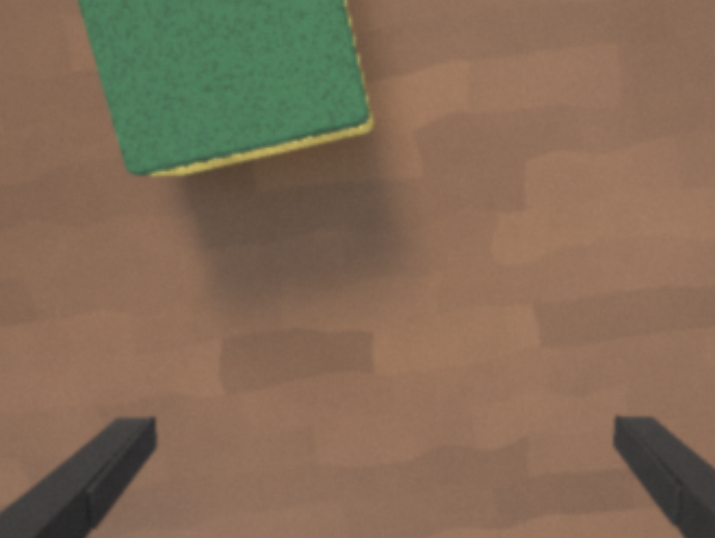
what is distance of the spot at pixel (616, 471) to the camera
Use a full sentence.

The distance between the lens and the spot at pixel (616, 471) is 21.9 centimeters.

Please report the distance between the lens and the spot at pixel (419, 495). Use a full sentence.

The distance between the camera and the spot at pixel (419, 495) comes out to 22.3 centimeters.

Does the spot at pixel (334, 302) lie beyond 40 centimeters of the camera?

No.

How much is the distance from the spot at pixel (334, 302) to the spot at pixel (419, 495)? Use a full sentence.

A straight line from the spot at pixel (334, 302) to the spot at pixel (419, 495) would be 6.9 centimeters long.

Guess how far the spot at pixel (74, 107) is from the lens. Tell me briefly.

The depth of the spot at pixel (74, 107) is 21.1 centimeters.

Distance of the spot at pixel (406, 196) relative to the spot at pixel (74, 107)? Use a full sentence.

The real-world distance between the spot at pixel (74, 107) and the spot at pixel (406, 196) is approximately 10.1 centimeters.

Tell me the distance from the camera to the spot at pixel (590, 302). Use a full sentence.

The picture puts the spot at pixel (590, 302) at a depth of 21.1 centimeters.

